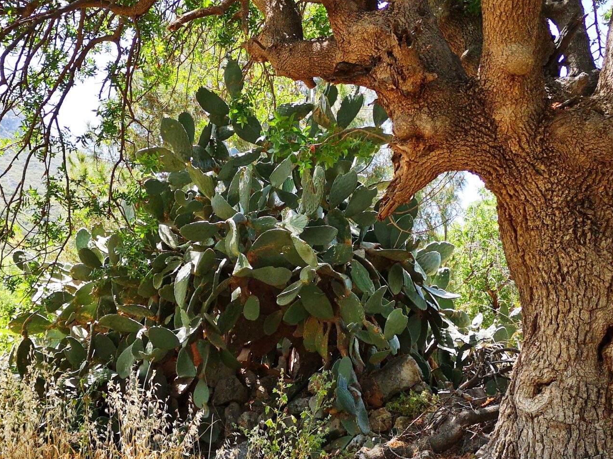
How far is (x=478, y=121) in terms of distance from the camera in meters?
3.26

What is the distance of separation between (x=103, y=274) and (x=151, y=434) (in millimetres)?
1227

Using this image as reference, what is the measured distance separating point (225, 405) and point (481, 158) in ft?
7.41

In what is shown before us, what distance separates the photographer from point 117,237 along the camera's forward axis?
4.63 meters

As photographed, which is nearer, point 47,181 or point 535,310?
point 535,310

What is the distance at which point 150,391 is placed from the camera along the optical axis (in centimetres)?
346

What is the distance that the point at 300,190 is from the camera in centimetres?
491

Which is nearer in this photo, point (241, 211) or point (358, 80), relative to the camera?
point (358, 80)

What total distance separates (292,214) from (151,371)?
1.20 meters

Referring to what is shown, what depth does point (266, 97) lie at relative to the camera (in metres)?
7.45

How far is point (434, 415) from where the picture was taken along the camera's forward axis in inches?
172

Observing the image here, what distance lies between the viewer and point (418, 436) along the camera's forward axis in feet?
14.1

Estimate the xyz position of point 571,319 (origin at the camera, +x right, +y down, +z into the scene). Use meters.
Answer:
(1.06, 0.37, 3.19)

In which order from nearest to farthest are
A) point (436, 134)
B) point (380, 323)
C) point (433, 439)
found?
point (436, 134)
point (433, 439)
point (380, 323)

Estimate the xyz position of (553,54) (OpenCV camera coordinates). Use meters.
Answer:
(1.17, -0.83, 3.81)

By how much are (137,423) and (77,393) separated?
128cm

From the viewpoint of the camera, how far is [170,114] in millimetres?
6055

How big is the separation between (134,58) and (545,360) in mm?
2890

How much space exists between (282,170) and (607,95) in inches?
71.0

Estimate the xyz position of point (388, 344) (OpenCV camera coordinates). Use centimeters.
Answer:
(47, 65, 448)

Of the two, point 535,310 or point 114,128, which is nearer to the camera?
point 535,310

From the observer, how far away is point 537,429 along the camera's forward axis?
10.4 feet

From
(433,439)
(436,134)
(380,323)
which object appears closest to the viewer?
(436,134)
